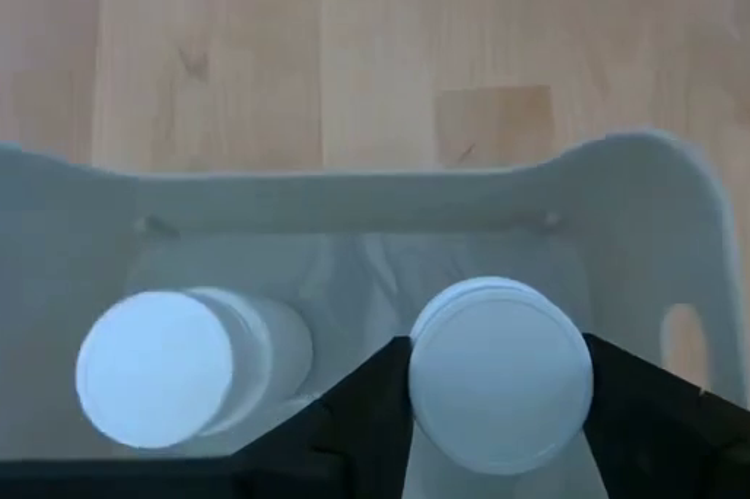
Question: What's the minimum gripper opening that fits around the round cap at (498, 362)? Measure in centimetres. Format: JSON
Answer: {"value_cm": 3.4}

